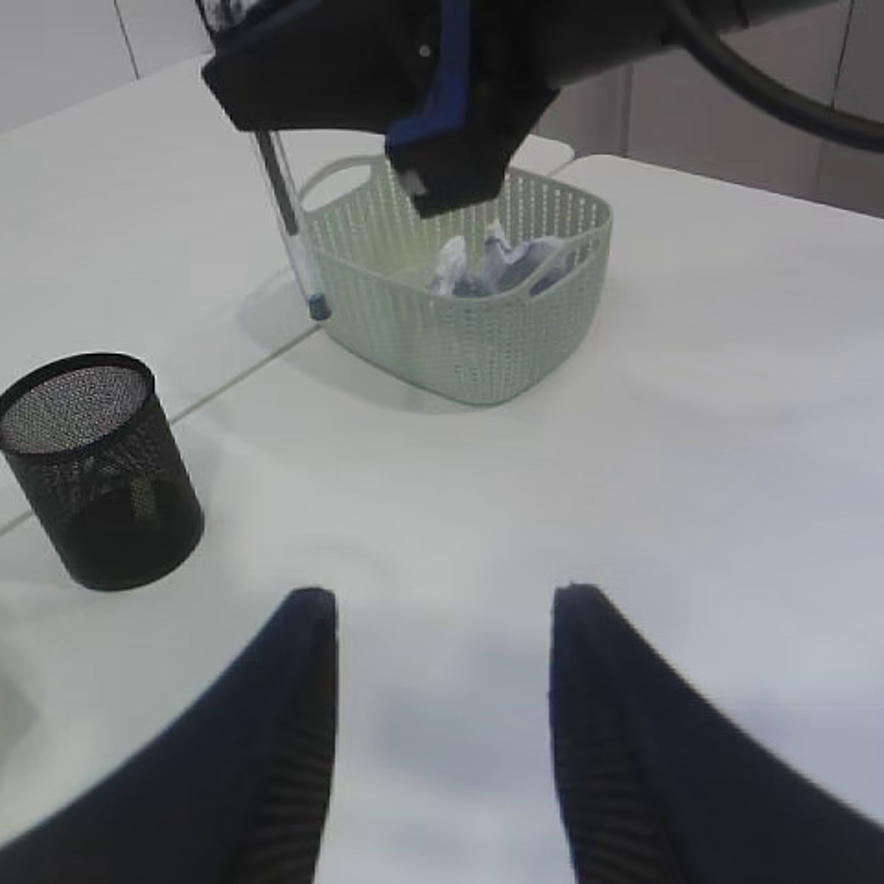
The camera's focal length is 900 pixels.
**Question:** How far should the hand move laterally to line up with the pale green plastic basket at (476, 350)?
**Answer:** right by 2.5 cm

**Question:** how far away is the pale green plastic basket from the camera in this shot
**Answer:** ~54.7 cm

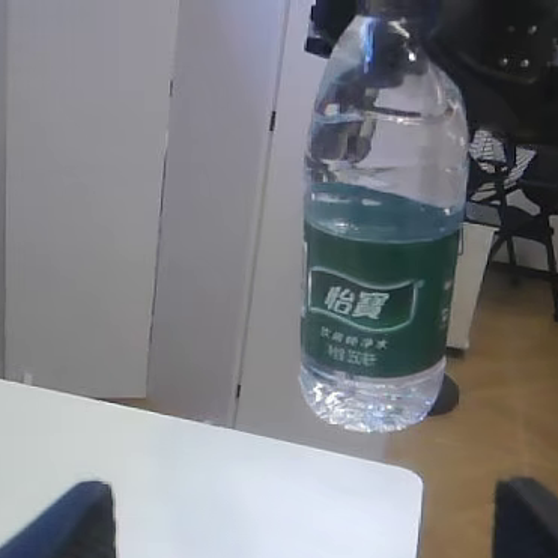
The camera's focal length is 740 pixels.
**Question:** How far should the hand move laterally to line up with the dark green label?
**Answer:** right by 2.7 cm

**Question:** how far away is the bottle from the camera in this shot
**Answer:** ~25.0 cm

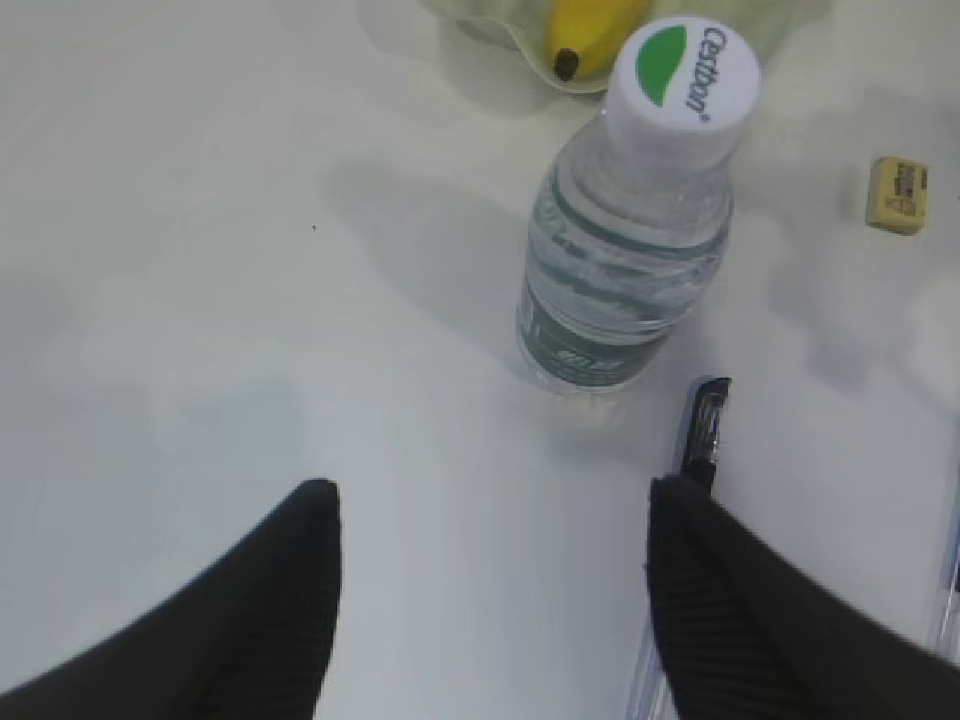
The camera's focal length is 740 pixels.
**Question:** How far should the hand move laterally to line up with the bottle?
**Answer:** right by 3.5 cm

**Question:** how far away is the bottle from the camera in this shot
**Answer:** ~18.4 cm

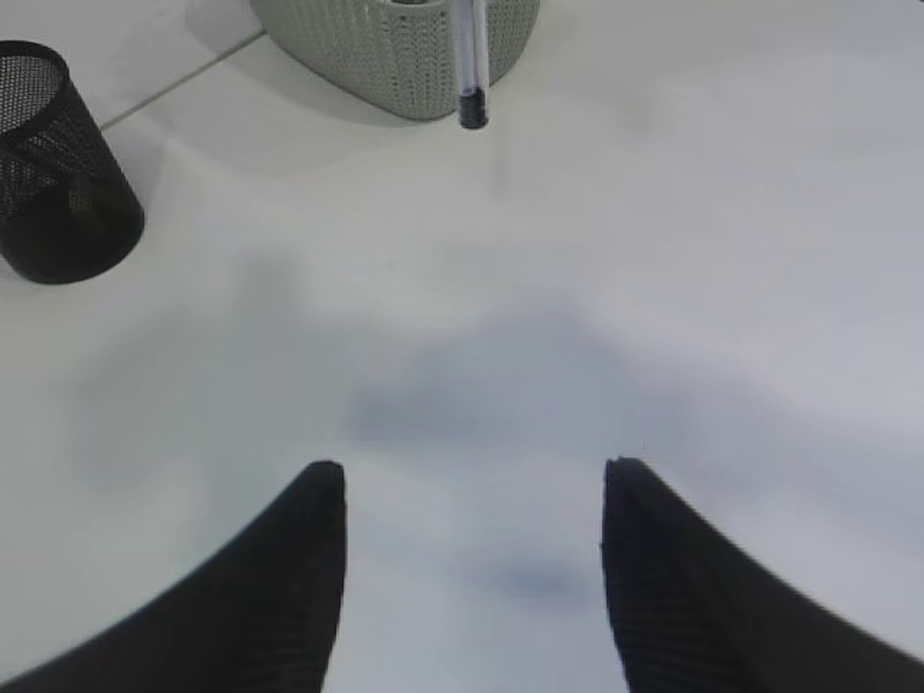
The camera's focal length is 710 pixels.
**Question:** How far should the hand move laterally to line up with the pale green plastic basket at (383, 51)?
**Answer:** left by 5.3 cm

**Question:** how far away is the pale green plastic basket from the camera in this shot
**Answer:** ~43.9 cm

